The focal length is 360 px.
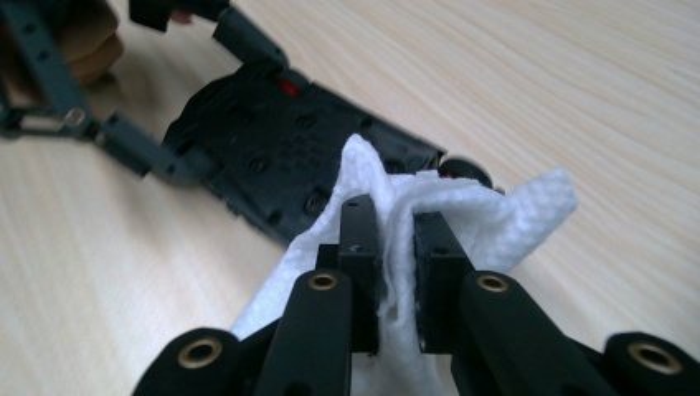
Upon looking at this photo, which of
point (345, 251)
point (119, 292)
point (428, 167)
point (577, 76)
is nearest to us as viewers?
point (345, 251)

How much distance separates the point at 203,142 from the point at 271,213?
51 millimetres

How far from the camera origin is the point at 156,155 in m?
0.140

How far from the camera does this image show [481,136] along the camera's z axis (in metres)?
0.189

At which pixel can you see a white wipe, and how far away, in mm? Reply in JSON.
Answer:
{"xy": [496, 215], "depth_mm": 97}

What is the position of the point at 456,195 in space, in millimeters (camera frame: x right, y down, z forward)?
(27, -1, 91)

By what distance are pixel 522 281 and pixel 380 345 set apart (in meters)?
0.092

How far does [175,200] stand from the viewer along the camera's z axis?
0.173 m

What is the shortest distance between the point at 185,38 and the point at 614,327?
0.288 metres

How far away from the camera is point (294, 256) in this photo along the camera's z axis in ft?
0.316

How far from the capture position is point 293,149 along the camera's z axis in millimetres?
149

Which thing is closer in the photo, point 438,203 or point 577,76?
point 438,203

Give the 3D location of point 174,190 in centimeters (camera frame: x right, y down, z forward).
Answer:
(-8.6, -0.4, 17.6)

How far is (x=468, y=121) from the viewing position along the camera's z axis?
19.5 centimetres

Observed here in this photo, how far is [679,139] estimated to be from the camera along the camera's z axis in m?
0.183

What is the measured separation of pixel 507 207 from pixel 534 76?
15.3cm

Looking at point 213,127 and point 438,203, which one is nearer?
point 438,203

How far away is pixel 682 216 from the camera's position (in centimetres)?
15.9
